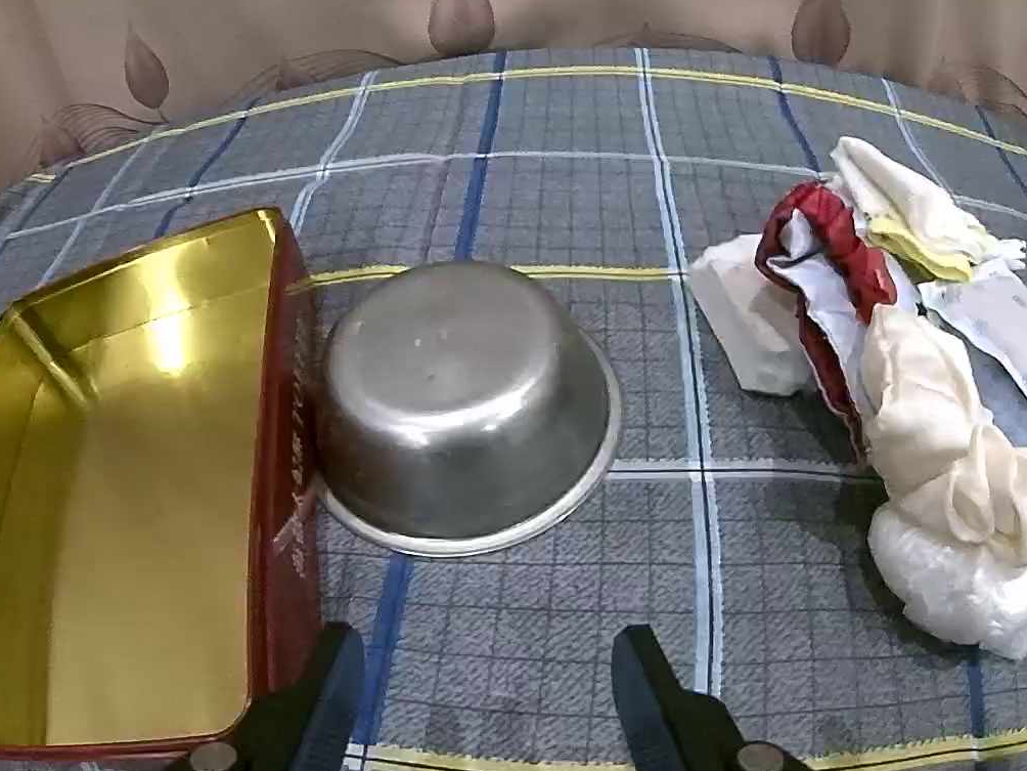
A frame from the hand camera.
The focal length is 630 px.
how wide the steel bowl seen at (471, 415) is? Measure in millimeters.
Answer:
Roughly 112 millimeters.
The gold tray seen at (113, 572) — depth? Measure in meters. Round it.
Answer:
Roughly 0.22 meters.
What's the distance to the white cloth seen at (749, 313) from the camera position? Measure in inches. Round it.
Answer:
Roughly 9 inches.
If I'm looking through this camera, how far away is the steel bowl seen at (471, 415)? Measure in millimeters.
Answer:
Roughly 199 millimeters.
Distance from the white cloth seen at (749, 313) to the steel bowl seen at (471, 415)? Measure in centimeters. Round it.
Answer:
Roughly 12 centimeters.
